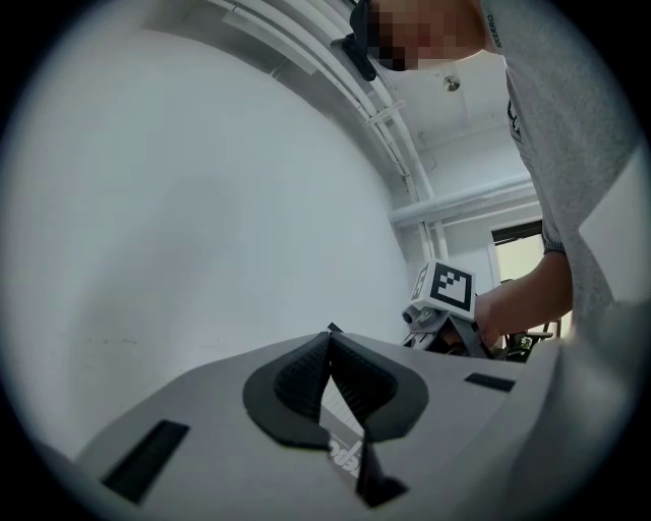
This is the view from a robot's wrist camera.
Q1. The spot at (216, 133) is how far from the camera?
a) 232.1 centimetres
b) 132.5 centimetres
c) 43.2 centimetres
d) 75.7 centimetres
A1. c

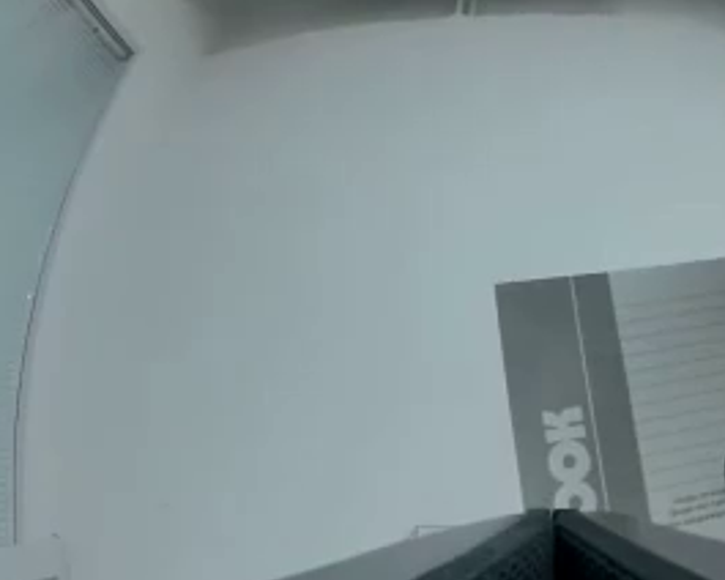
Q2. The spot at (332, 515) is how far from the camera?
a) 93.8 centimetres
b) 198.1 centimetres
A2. a

